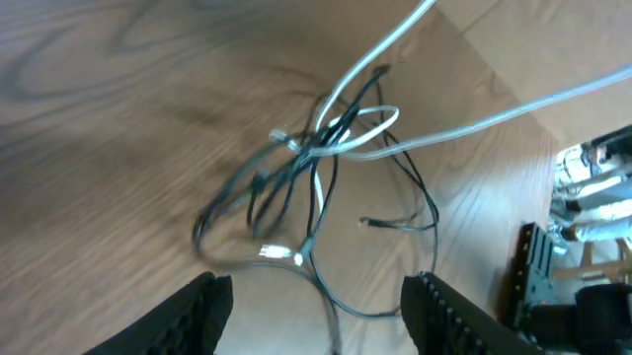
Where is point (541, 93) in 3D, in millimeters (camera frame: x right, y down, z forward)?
(546, -208, 777)

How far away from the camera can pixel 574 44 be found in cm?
68.5

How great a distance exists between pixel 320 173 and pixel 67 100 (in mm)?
283

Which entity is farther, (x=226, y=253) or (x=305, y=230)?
(x=305, y=230)

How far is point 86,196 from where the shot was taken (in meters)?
0.290

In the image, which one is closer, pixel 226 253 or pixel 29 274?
pixel 29 274

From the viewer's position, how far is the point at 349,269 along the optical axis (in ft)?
1.290

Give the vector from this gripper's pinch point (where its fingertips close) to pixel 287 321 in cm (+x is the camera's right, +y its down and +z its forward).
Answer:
(-3.1, 11.8, 24.0)

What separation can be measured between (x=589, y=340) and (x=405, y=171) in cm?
30.7

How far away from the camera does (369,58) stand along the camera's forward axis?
0.560m

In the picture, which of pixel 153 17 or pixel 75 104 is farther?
pixel 153 17

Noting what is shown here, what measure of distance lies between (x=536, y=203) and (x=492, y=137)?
0.166m

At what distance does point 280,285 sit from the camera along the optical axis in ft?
1.135

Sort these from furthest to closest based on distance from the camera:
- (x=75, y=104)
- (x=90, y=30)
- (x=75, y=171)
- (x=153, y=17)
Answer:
(x=153, y=17)
(x=90, y=30)
(x=75, y=104)
(x=75, y=171)

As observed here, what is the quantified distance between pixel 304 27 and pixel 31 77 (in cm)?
36.5

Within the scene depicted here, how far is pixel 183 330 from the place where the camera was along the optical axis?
7.5 centimetres

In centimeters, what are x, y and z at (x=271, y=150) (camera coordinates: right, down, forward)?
(-5.9, -3.4, 40.3)

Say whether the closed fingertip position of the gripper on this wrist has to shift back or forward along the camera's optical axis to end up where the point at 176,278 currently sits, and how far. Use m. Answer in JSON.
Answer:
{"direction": "forward", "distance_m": 0.205}

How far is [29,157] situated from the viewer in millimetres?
281

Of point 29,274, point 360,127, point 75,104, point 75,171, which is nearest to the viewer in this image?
point 29,274

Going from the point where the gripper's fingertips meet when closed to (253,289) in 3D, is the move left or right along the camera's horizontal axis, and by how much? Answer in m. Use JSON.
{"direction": "left", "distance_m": 0.066}

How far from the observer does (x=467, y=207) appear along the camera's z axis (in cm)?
54.9

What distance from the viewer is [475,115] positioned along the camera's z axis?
0.677 m

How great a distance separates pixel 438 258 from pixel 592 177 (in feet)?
7.980

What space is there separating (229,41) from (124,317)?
1.145ft

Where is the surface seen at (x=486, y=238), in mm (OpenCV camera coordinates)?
(286, 103, 543)

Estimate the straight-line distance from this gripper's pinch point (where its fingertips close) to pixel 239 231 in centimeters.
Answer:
26.5
